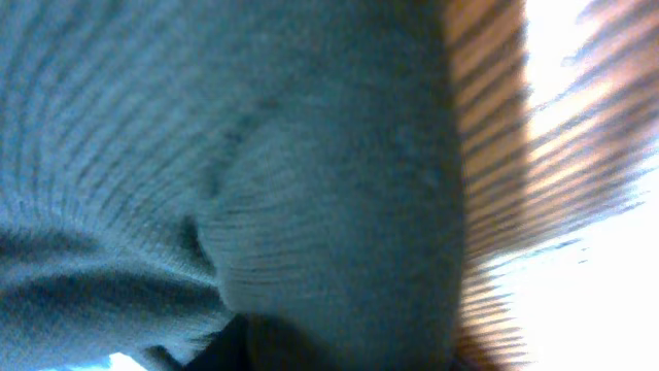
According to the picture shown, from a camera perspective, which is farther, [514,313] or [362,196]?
[514,313]

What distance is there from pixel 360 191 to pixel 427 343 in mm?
32

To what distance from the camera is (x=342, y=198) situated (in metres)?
0.070

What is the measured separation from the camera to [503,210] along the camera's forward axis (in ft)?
0.249

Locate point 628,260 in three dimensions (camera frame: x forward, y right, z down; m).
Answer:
(0.069, 0.063, 0.016)

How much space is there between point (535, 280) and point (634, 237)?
0.075 ft

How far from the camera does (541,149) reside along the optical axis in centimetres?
6.5

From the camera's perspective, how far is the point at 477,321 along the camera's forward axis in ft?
0.324

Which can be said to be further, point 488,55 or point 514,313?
point 514,313

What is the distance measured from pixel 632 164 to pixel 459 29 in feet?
0.130

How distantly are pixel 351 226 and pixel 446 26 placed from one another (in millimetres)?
43

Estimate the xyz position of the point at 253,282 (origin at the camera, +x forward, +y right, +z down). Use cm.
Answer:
(8.0, -1.7, 2.4)

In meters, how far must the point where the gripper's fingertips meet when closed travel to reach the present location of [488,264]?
0.045

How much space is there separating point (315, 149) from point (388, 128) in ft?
0.050

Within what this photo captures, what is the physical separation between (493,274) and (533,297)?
0.036ft

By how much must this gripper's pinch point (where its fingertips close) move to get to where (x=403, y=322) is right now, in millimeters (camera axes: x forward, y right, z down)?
(-26, 16, -6)

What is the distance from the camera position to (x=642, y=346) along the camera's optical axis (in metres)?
0.079

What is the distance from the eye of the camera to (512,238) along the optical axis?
79mm

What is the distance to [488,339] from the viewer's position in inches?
3.96

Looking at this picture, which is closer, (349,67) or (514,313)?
(349,67)

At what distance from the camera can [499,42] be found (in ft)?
0.193

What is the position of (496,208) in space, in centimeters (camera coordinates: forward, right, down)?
(7.6, 3.9, 0.6)

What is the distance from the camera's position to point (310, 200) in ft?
0.235
